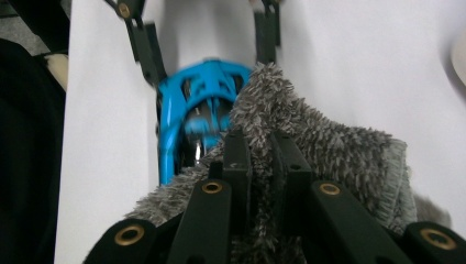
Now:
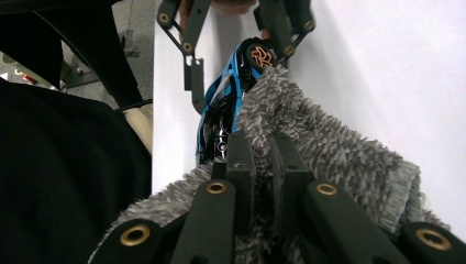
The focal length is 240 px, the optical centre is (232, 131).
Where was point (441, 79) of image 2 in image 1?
[396, 60]
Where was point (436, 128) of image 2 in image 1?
[382, 113]
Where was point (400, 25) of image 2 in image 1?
out of view
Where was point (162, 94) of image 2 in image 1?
[79, 40]
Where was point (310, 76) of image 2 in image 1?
hidden
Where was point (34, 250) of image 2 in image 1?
out of view
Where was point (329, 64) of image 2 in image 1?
[285, 27]
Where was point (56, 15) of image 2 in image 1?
out of view
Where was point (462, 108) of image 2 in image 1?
[409, 94]
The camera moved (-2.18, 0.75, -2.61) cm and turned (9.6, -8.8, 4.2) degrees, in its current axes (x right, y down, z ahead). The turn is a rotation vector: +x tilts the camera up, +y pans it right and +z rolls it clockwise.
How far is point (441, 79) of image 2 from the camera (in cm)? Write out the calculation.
In image 1: (396, 60)
Lens distortion: small
With the camera's turn undone = (396, 60) rotated by (-9.6, 8.8, -4.2) degrees = (443, 82)
Disparity in y = 82 - 79 = 3 px, too small to triangulate
Depth by eye ≈ 18.4 cm
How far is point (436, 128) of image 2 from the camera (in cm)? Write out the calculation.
In image 1: (382, 113)
Lens distortion: small
With the camera's turn undone = (382, 113) rotated by (-9.6, 8.8, -4.2) degrees = (438, 140)
Disparity in y = 140 - 128 = 12 px
Pixels from centre = 140 - 131 = 9 px
Depth = (focal length × move down - pixels from centre × move ahead) / disparity = (240 × 0.75 - 9 × (-2.61)) / 12 = (180 - (-23.49)) / 12 = 203.49 / 12 = 17.0 cm
